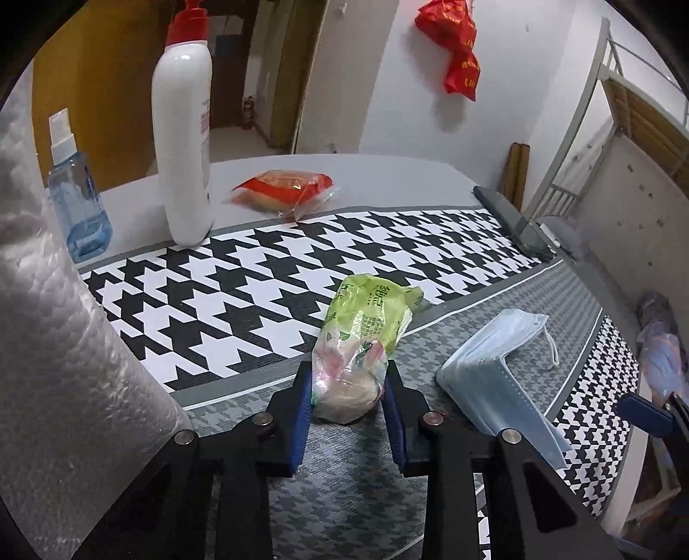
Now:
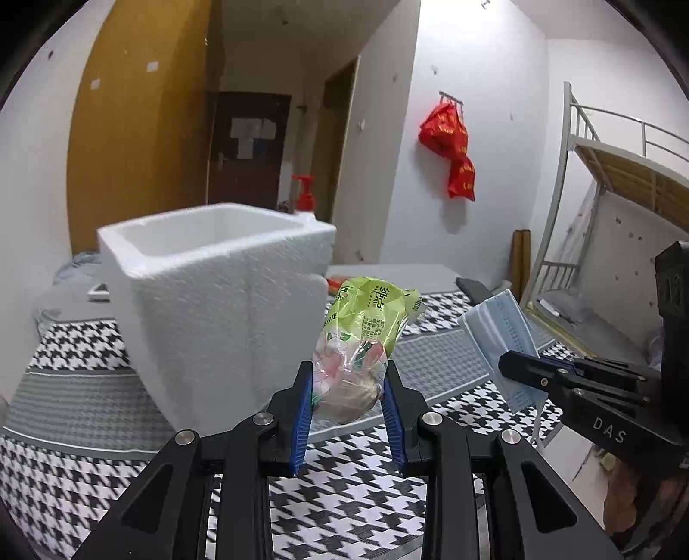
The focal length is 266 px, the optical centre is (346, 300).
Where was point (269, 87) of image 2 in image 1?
out of view
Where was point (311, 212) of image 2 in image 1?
[196, 43]
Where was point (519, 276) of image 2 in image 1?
[513, 185]
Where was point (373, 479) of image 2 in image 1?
out of view
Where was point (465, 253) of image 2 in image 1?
[457, 156]
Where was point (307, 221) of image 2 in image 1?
out of view
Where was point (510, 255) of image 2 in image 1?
[506, 167]
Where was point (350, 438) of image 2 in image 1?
out of view
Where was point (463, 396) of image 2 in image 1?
hidden
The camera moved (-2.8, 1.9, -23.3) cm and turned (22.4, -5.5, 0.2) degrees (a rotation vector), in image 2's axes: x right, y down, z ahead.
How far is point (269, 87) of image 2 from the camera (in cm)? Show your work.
Same point in image 1: out of view, so can't triangulate
Depth by eye ≈ 270.0 cm
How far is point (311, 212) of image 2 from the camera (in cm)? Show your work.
Same point in image 1: (196, 43)
Lens distortion: too large to triangulate
Depth by eye ≈ 37.3 cm
